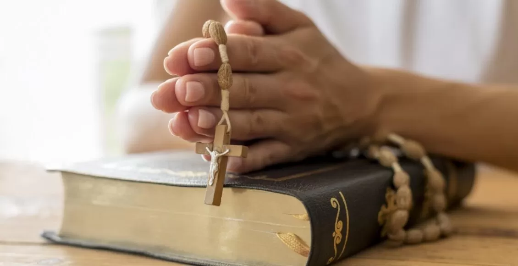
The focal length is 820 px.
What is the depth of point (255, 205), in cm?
46.3
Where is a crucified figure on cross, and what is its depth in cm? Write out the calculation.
Pixel: (214, 163)
Edge pixels: (210, 185), (216, 150)
Apparent size = √((216 − 210)² + (185 − 150)²) = 36 px
Real size ≈ 2.0 cm
Distance = focal length × real size ÷ apparent size = 820 × 2.0 ÷ 36 = 45.6 cm
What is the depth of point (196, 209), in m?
0.479
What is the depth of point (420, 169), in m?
0.592
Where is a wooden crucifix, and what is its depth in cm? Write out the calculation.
Pixel: (218, 162)
Edge pixels: (211, 204), (224, 124)
Apparent size = √((224 − 211)² + (204 − 124)²) = 81 px
Real size ≈ 4.6 cm
Distance = focal length × real size ÷ apparent size = 820 × 4.6 ÷ 81 = 46.6 cm
